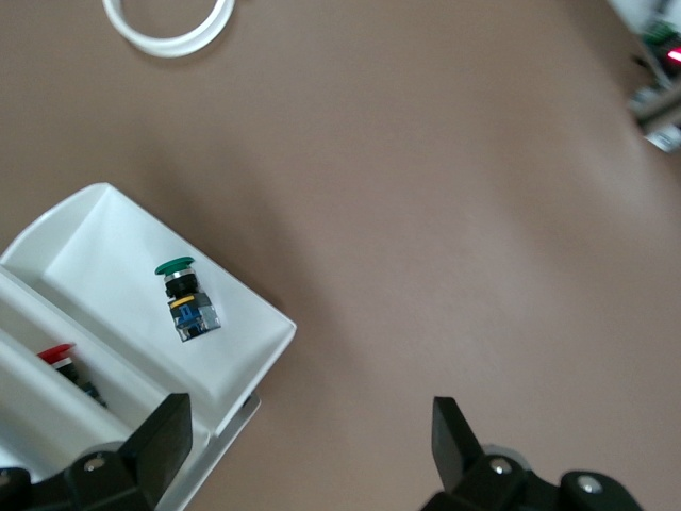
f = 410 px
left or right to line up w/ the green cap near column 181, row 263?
Left

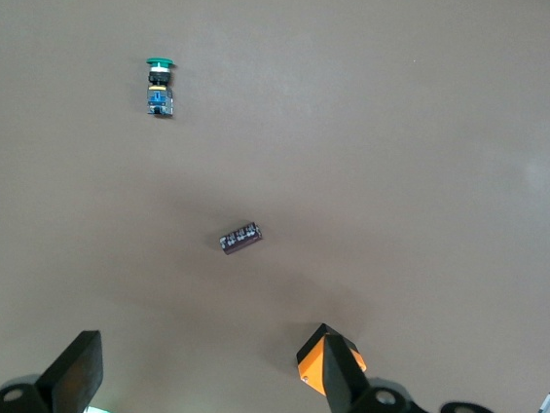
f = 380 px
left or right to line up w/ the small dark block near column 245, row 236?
Right

